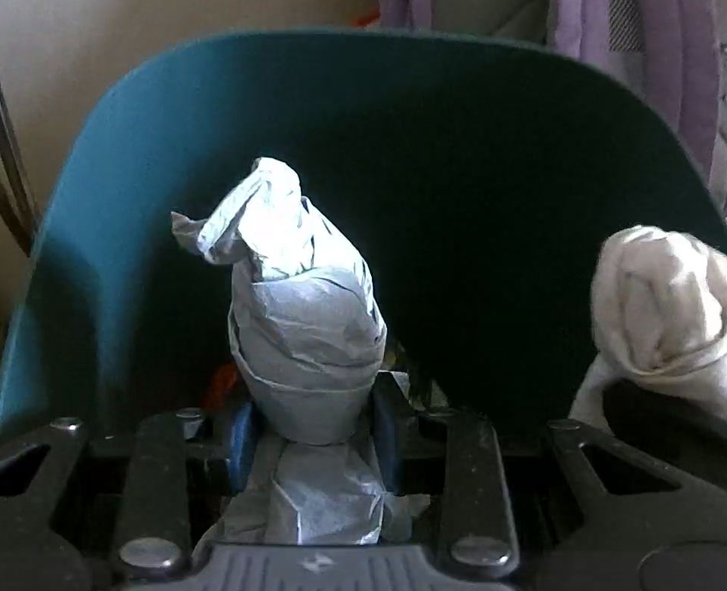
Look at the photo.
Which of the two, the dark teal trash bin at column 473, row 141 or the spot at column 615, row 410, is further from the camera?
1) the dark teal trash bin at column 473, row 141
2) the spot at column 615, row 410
1) the dark teal trash bin at column 473, row 141

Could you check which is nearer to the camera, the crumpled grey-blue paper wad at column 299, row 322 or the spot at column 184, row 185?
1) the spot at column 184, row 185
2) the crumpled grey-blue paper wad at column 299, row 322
2) the crumpled grey-blue paper wad at column 299, row 322

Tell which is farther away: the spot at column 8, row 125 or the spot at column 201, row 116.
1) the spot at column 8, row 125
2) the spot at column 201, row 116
1) the spot at column 8, row 125

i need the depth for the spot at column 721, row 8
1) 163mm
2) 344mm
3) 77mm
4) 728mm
2) 344mm

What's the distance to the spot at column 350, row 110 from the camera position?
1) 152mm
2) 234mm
2) 234mm

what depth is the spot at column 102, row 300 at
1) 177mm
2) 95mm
1) 177mm

